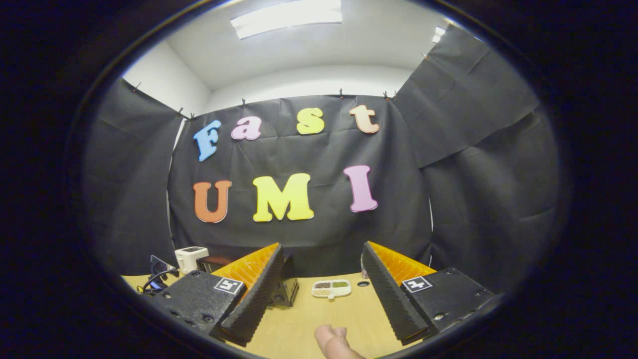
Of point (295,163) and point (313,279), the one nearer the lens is point (313,279).
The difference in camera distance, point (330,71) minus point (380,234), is 734 millimetres.
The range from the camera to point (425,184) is 894 millimetres.
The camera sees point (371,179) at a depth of 936 millimetres.
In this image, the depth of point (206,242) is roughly 793 millimetres.
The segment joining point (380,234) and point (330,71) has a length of 2098 millimetres.
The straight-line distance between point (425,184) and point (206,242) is 1516 millimetres.
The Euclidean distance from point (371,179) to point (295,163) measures 475 millimetres.
